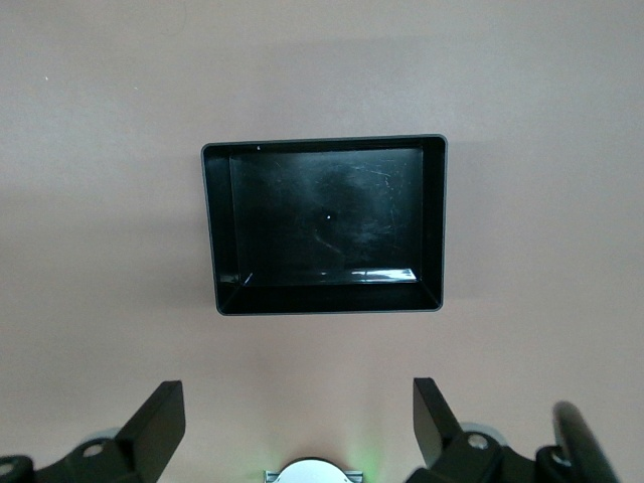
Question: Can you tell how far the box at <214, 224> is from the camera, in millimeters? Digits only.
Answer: 544

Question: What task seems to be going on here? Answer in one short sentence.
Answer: The gripper is held open near an empty tray, but the exact task isn't clear.

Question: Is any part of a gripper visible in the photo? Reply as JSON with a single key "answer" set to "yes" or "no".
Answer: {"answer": "yes"}

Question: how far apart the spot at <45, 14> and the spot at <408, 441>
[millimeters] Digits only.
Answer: 906

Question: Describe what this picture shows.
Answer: An empty black rectangular tray sits on a plain pale surface, with dark gripper parts and a rounded white object showing along the bottom edge.

